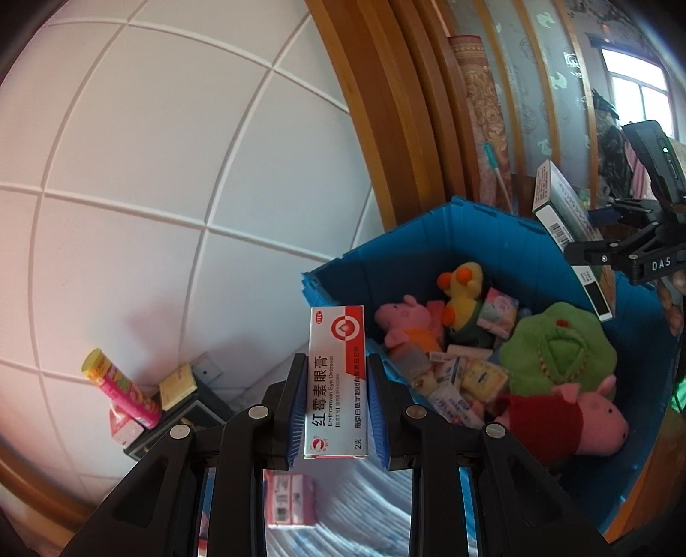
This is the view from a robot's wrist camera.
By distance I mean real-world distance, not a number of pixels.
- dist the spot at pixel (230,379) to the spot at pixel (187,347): 16.2 cm
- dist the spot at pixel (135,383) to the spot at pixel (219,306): 31.2 cm
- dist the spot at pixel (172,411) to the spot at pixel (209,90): 71.2 cm
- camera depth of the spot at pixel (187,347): 56.5 cm
